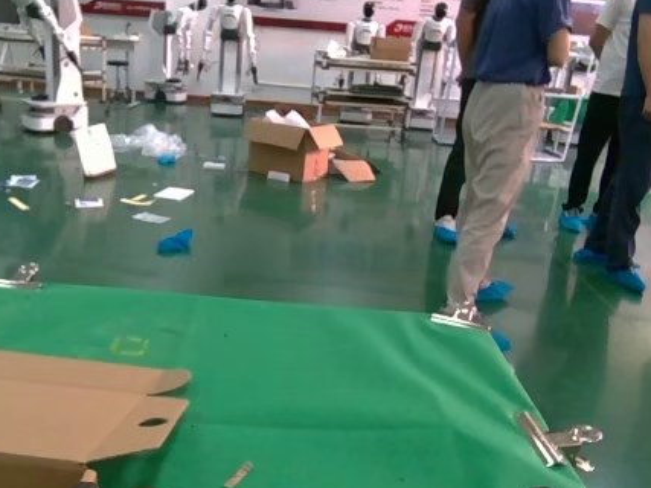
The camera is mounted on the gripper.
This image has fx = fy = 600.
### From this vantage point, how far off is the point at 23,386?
around 0.55 meters

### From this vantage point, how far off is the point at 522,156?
around 2.25 meters

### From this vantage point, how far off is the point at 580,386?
around 2.18 meters

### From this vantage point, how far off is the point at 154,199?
around 3.70 meters

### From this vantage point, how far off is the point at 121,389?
around 0.57 meters

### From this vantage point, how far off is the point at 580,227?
around 3.91 meters

